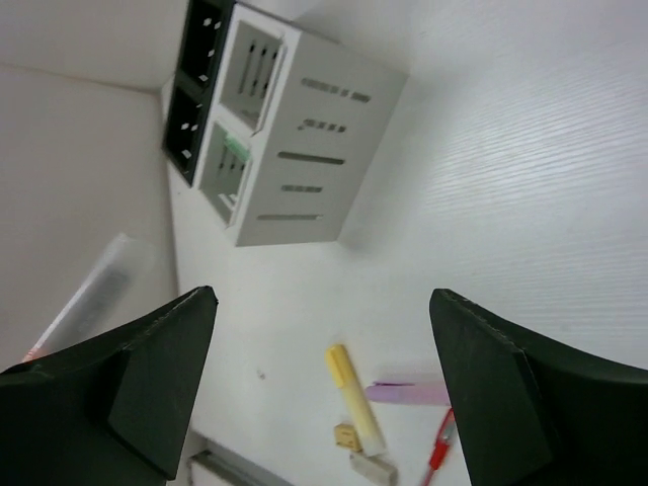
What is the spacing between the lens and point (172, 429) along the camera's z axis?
0.363ft

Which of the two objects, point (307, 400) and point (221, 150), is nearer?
point (221, 150)

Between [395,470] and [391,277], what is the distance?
0.191 m

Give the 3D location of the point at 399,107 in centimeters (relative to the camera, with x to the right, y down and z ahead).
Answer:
(7.5, -12.6, 37.6)

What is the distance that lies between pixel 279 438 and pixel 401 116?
44.0 cm

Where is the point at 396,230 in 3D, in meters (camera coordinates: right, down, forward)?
(0.073, -0.011, 0.382)

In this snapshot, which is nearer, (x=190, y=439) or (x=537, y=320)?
(x=537, y=320)

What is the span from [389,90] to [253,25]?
5.11 inches

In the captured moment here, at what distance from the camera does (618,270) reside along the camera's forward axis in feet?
0.822

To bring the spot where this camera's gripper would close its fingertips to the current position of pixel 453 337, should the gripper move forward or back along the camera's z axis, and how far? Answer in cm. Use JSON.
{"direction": "back", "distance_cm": 2.6}

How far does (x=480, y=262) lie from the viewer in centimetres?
32.0

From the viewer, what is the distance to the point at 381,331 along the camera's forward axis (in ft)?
1.314

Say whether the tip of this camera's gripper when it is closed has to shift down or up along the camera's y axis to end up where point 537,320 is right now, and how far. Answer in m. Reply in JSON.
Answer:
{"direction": "down", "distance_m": 0.037}

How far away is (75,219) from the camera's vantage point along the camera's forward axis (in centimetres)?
71.4

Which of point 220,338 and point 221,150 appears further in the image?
point 220,338

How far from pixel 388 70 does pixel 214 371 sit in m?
0.559

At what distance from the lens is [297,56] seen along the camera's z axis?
0.291 meters

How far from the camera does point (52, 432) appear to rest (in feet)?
0.208

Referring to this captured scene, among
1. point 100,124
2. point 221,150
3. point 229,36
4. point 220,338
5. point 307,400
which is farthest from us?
point 100,124

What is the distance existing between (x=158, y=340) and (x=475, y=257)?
0.277m

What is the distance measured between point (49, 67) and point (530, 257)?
82.9cm

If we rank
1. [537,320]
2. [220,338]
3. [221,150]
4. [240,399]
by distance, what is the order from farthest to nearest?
[220,338] > [240,399] > [221,150] > [537,320]

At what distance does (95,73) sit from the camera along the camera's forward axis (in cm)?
74.4

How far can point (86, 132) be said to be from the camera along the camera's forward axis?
0.747 m

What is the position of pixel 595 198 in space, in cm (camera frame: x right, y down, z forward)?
(18.0, -2.8, 25.8)

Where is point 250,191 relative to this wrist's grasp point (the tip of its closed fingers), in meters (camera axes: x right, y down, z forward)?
(-0.059, -0.063, 0.191)

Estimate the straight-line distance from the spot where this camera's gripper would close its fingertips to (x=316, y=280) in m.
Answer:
0.326
